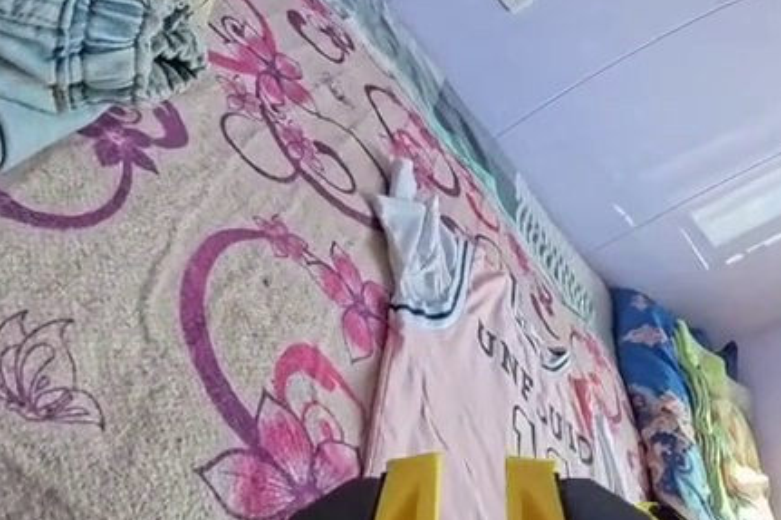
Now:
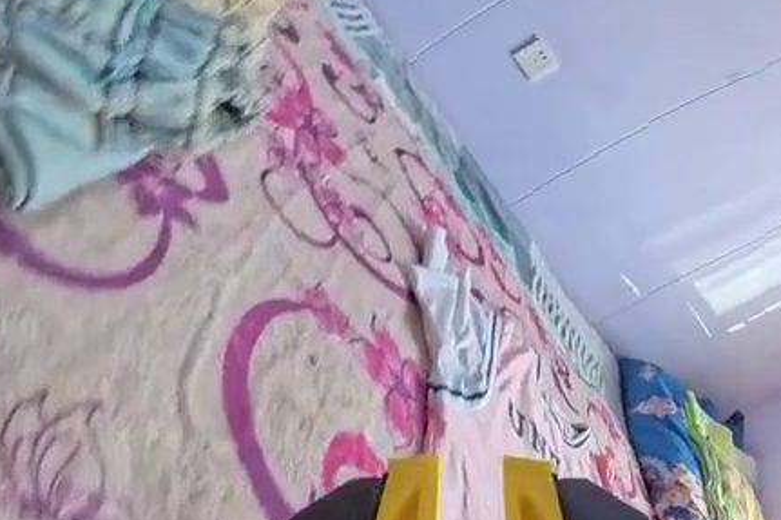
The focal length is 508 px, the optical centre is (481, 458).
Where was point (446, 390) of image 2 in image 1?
[407, 309]
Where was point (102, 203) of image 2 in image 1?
[69, 157]
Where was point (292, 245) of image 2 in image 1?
[251, 181]
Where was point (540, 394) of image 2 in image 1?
[515, 318]
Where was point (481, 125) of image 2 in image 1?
[463, 59]
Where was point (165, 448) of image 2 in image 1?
[128, 354]
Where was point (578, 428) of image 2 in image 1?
[557, 352]
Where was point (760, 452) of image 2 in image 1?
[753, 382]
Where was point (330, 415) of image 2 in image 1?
[284, 329]
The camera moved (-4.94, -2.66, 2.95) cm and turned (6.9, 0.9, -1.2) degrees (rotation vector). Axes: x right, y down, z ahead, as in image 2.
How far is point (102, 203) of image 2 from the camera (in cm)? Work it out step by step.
In image 1: (69, 157)
Lens distortion: too large to triangulate
Estimated depth ≈ 19.8 cm
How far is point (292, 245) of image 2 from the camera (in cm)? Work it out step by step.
In image 1: (251, 181)
Lens distortion: too large to triangulate
Estimated depth ≈ 36.6 cm
